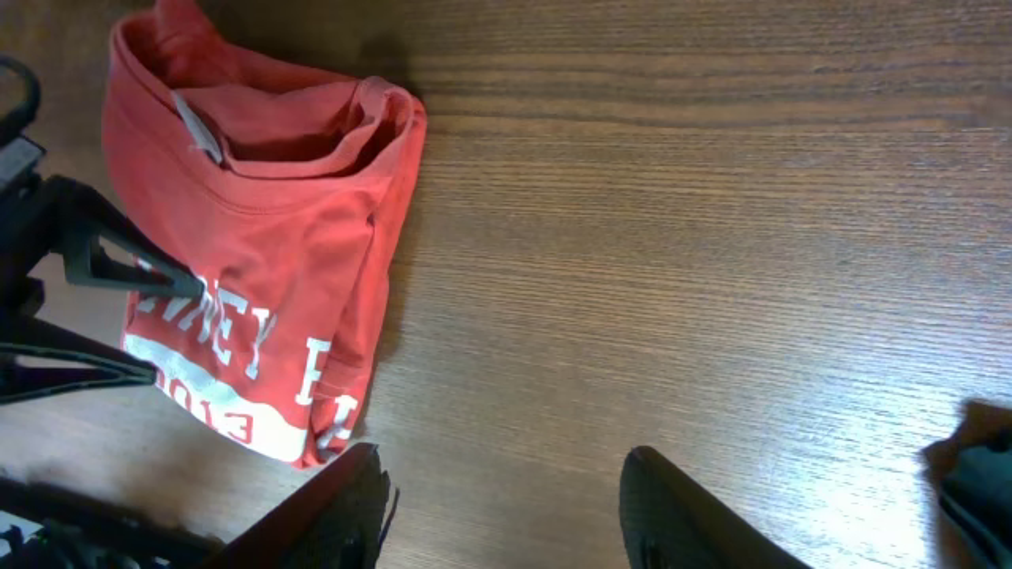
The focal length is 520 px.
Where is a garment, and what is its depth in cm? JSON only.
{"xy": [261, 147], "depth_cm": 24.8}
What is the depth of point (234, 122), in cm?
24.5
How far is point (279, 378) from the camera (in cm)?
28.1
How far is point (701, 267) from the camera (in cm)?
23.1
